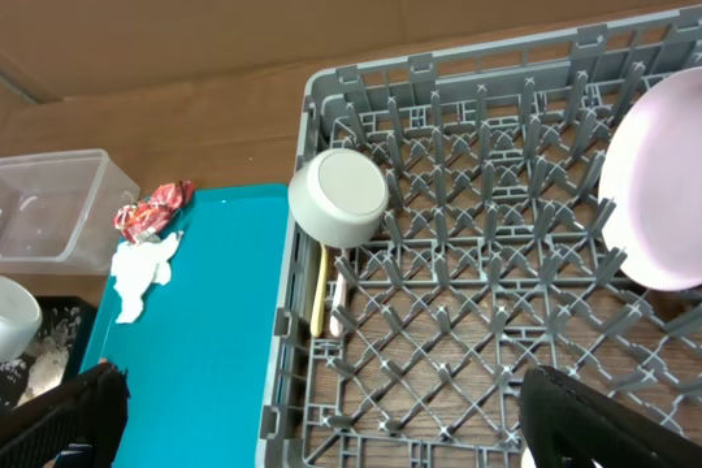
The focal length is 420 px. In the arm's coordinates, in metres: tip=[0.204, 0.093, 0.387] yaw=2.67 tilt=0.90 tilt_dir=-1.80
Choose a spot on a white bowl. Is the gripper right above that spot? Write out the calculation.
White bowl: pixel (339, 195)
Spot straight below the gripper: (430, 420)
Gap right in the picture ~ -0.069 m
Gap up in the picture ~ 0.219 m
Picture right, in the arm's axes = (cos(yaw), sin(yaw)) = (cos(2.67), sin(2.67)) = (-0.891, 0.454)
Picture up, in the arm's axes = (-sin(yaw), cos(yaw)) = (-0.454, -0.891)
Move = gap right * picture right + gap up * picture up = -0.069 * (-0.891, 0.454) + 0.219 * (-0.454, -0.891) = (-0.038, -0.226) m
Goal = tip + move = (0.204, 0.093) + (-0.038, -0.226) = (0.166, -0.133) m
Length of the move = sqrt((-0.038)**2 + (-0.226)**2) = 0.229 m
Lined up (within 0.02 m)? 0.229 >= 0.02, so no
